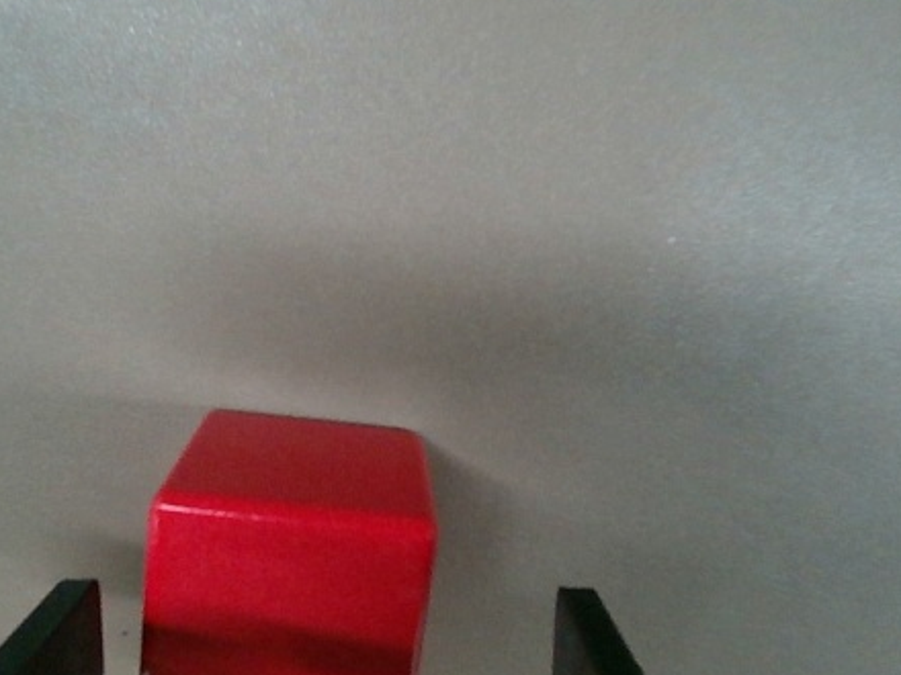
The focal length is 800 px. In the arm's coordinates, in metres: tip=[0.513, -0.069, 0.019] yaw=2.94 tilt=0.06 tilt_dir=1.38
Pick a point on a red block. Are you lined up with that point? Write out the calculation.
Red block: at (293, 586)
Spot straight below the gripper: (329, 637)
Gap right in the picture ≈ -0.003 m
Gap up in the picture ≈ 0.027 m
Picture right, in the arm's axes = (cos(yaw), sin(yaw)) = (cos(2.94), sin(2.94)) = (-0.980, 0.200)
Picture up, in the arm's axes = (-sin(yaw), cos(yaw)) = (-0.200, -0.980)
Move = gap right × picture right + gap up × picture up = -0.003 × (-0.980, 0.200) + 0.027 × (-0.200, -0.980) = (-0.002, -0.027) m
New position = tip + move = (0.513, -0.069) + (-0.002, -0.027) = (0.511, -0.096) m
Length of the move = √((-0.002)² + (-0.027)²) = 0.027 m
Lined up (within 0.02 m)? 0.027 ≥ 0.02, so no
